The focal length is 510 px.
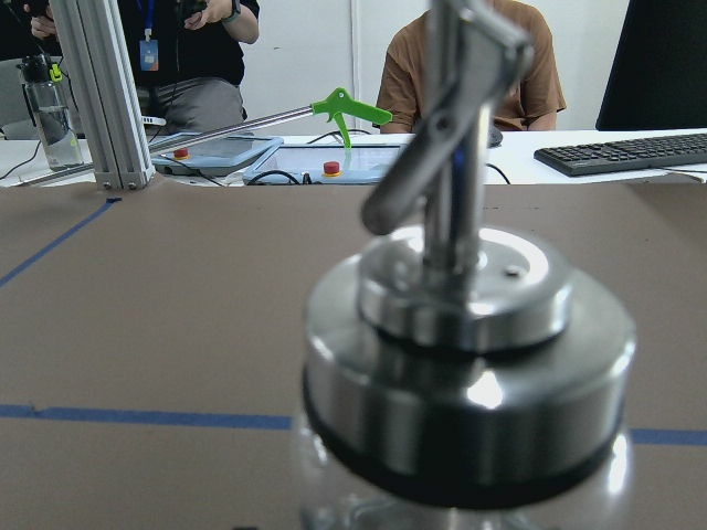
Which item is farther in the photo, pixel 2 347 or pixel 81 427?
pixel 2 347

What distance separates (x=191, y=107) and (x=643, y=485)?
1.509 m

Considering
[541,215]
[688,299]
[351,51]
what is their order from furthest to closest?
[351,51] → [541,215] → [688,299]

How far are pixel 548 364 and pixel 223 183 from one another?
3.131ft

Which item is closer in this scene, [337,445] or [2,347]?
[337,445]

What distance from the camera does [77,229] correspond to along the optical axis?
0.545 metres

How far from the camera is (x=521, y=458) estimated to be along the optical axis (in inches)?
2.60

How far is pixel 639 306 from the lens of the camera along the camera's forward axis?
37.7 cm

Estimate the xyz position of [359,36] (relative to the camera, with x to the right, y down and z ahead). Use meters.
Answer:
(0.022, -1.042, 2.350)

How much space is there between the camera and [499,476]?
2.62 inches

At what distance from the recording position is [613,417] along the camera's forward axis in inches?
2.88

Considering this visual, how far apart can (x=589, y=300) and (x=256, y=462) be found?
22.4cm

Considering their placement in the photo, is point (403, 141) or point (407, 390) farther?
point (403, 141)

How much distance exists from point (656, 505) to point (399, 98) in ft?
4.474

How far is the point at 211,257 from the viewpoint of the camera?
18.70 inches

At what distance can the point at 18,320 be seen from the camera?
390 mm

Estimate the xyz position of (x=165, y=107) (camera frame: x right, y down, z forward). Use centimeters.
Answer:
(-56.7, -46.5, 152.6)

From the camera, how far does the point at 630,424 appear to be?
276 millimetres

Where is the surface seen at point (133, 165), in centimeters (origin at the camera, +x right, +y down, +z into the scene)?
(-27.0, -12.0, 62.2)

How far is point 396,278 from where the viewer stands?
77 millimetres

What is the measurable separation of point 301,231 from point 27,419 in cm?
29.2

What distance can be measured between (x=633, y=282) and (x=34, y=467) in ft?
1.397

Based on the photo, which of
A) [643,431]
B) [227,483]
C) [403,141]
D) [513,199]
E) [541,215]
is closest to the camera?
[227,483]
